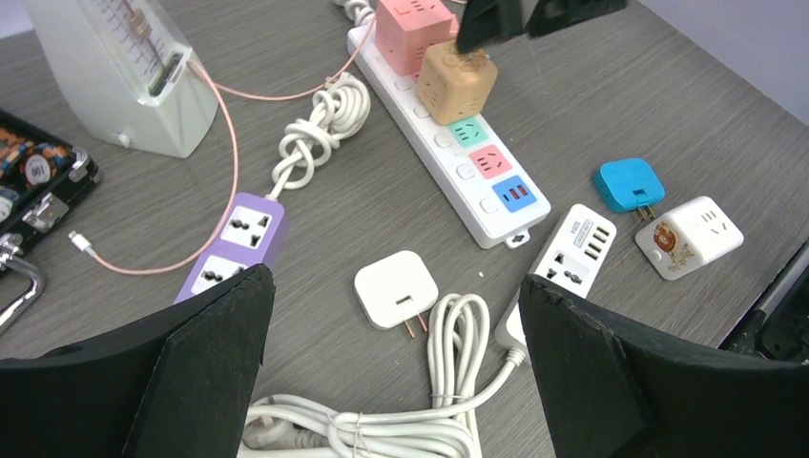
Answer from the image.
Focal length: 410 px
Question: Someone behind the camera is looking at the purple power strip @ (248, 242). Which way should they turn their head to see the white plug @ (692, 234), right or left?
Answer: right

Question: If the gripper were directly over the white plug but should be over the purple power strip @ (248, 242), which way should it shift to correct the error, left or right?
Answer: left

Question: In an image editor, if I drag the gripper horizontally until it overlaps the short white power strip @ (569, 262), which direction, left or right, do I drag?
Answer: right

Question: As the wrist camera sees it, which direction, right or left, takes the gripper away from contact with the short white power strip @ (569, 262)?
Answer: left

